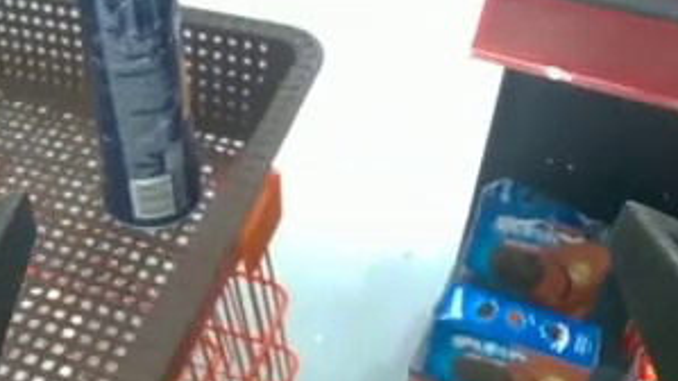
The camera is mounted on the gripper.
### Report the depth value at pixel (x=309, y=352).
121.5 cm

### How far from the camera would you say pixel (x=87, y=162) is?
48.1 cm

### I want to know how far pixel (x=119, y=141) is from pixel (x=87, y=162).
10.3 cm

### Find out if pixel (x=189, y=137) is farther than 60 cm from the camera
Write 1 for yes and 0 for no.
0

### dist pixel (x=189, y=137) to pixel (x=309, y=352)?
85.2 cm

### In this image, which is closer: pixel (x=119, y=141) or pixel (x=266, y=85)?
pixel (x=119, y=141)

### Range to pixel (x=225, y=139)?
51.6 cm

